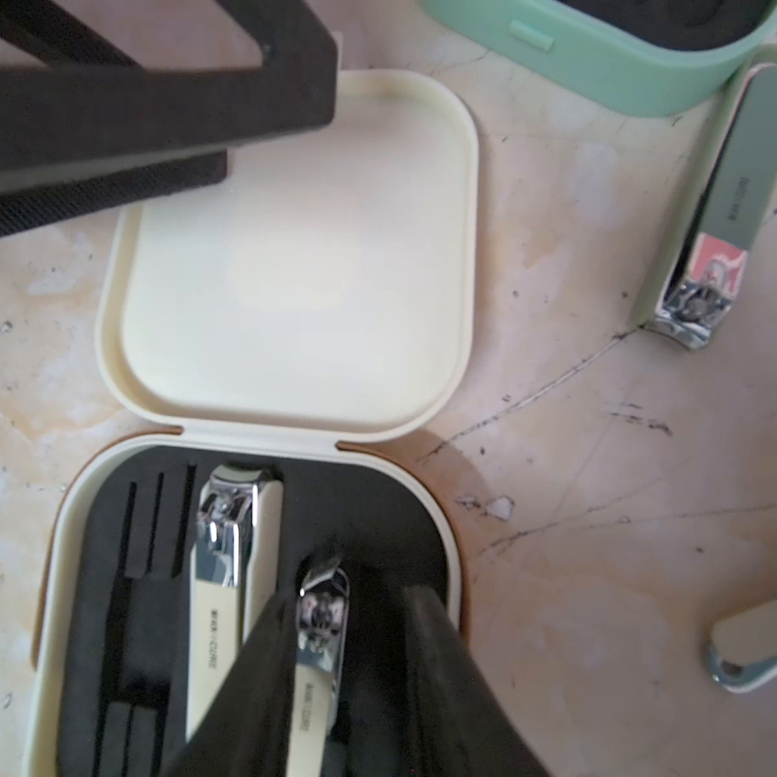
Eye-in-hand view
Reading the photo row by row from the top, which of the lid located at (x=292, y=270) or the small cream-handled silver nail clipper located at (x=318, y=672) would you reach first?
the lid
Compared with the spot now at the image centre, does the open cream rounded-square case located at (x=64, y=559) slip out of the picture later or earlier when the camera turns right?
earlier
